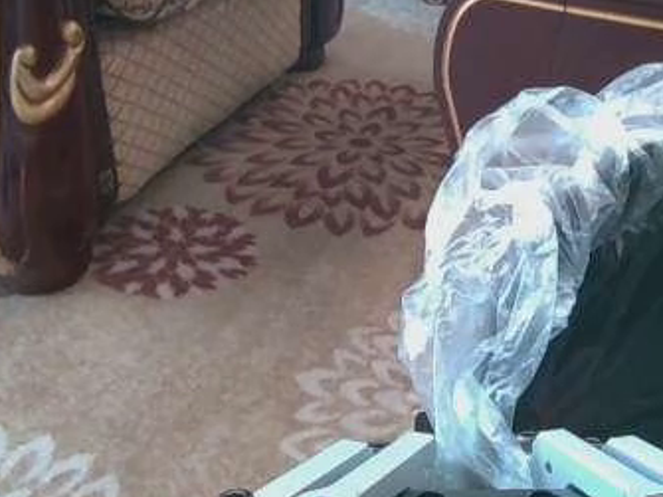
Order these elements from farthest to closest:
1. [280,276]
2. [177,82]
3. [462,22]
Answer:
[177,82] → [280,276] → [462,22]

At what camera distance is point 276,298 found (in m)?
1.02

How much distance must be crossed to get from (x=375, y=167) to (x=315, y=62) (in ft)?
1.42

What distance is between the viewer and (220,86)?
1.30m

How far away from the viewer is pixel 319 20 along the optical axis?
5.232ft

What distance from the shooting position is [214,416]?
0.85 meters

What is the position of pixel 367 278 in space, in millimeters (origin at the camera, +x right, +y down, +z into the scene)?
(50, 40, 1063)

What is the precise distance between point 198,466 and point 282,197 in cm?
53.7

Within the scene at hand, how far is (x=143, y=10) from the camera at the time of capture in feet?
3.27

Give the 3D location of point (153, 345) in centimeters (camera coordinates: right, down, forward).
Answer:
(-20.5, 11.3, 94.0)

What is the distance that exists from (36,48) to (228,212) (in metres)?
0.40

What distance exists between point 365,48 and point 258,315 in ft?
3.30

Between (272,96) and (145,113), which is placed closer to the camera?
(145,113)

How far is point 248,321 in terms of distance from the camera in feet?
3.22

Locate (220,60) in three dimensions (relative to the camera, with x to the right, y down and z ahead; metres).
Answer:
(-0.174, -0.301, 1.277)

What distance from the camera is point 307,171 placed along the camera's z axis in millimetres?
1307

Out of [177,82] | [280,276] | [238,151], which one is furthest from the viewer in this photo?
[238,151]

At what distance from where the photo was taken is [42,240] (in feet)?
3.12

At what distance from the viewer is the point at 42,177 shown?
91.7 cm

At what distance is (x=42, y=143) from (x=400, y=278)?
0.47m

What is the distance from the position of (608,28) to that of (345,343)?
1.536 ft

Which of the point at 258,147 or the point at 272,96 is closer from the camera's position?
the point at 258,147

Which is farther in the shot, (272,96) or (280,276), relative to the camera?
(272,96)
